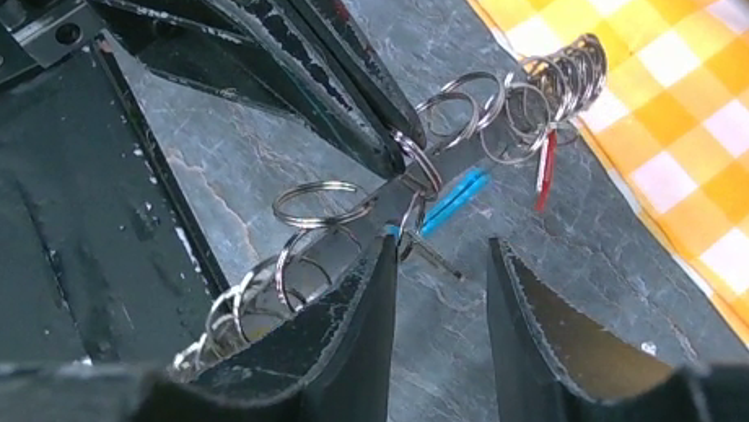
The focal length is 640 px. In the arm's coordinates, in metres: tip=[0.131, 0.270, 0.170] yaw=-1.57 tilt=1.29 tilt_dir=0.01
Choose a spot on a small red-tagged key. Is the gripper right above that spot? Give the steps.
Small red-tagged key: pixel (541, 189)
Where the gripper would land: (452, 348)
Gap right in the image ≈ 0.045 m
Gap up in the image ≈ 0.074 m
Image right, in the arm's axes = (cos(yaw), sin(yaw)) = (cos(-1.57), sin(-1.57)) = (0.001, -1.000)
Image up, in the arm's axes = (-sin(yaw), cos(yaw)) = (1.000, 0.001)
Move = gap right × image right + gap up × image up = 0.045 × (0.001, -1.000) + 0.074 × (1.000, 0.001) = (0.074, -0.045) m
Target = tip + move = (0.131, 0.270) + (0.074, -0.045) = (0.205, 0.225) m
Length of the move = √(0.074² + (-0.045)²) = 0.087 m
Lined up (within 0.02 m)? 0.087 ≥ 0.02, so no
